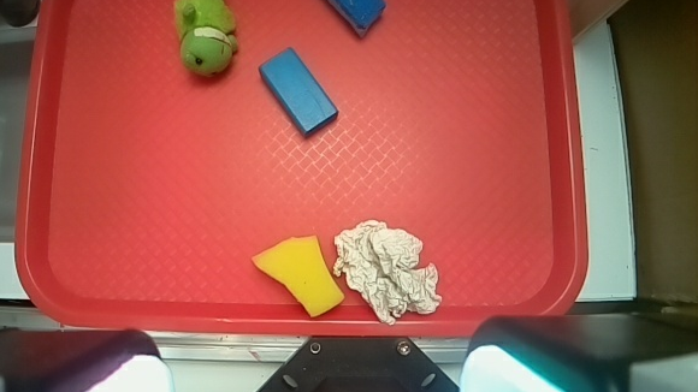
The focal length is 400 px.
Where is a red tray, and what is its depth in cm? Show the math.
Position in the image: (295, 314)
Opposite edges: (24, 135), (580, 135)
Size in pixels = 580 − 24 = 556 px
True size ≈ 41.3 cm
Depth = focal length × true size / size in pixels = 400 × 41.3 / 556 = 29.7 cm
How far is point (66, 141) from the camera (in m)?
0.302
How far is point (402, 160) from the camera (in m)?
0.292
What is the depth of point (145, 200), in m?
0.296
